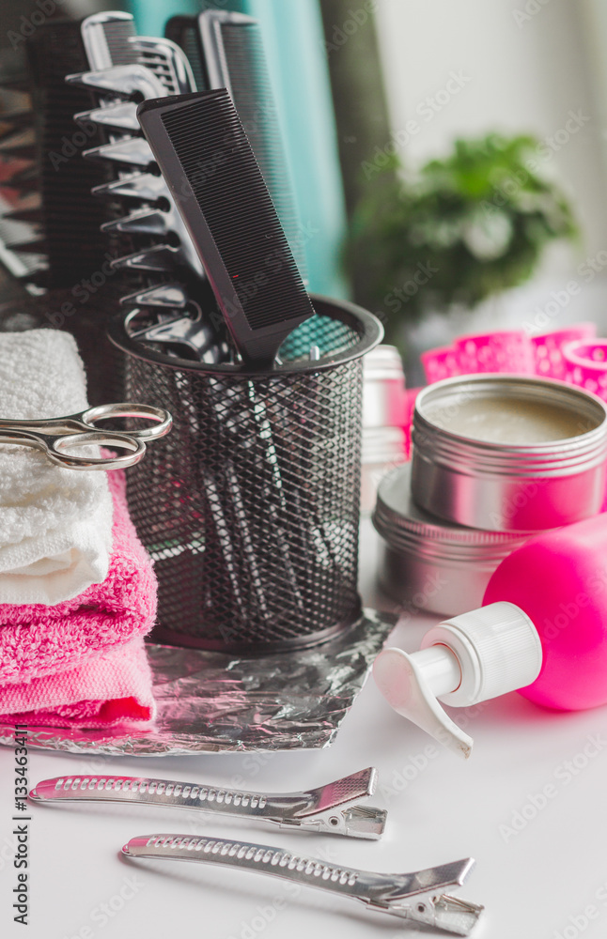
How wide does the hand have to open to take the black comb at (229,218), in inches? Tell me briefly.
1.1 in or so.

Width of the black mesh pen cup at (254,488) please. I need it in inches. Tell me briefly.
It's about 3.2 in across.

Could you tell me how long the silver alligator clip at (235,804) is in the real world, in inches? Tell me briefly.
I make the silver alligator clip at (235,804) about 4.2 in.

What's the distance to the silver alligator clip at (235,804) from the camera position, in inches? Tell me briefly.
15.2 in or so.

